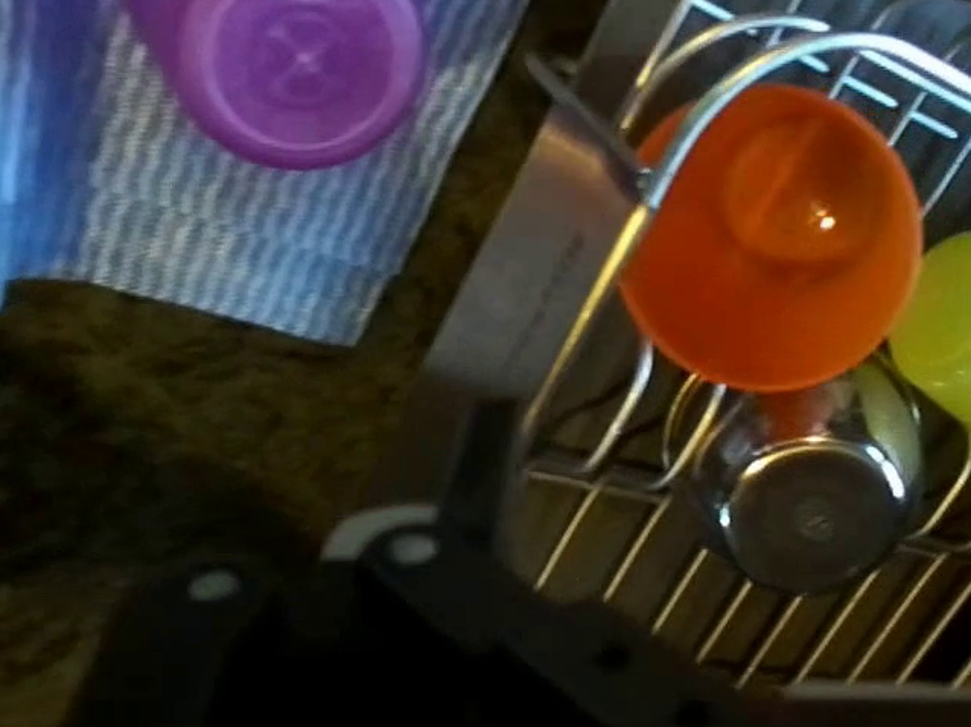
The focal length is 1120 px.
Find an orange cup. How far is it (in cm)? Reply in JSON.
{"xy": [773, 266], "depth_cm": 34.4}
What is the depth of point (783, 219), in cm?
34.6
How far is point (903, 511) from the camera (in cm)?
34.5
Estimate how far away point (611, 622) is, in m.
0.096
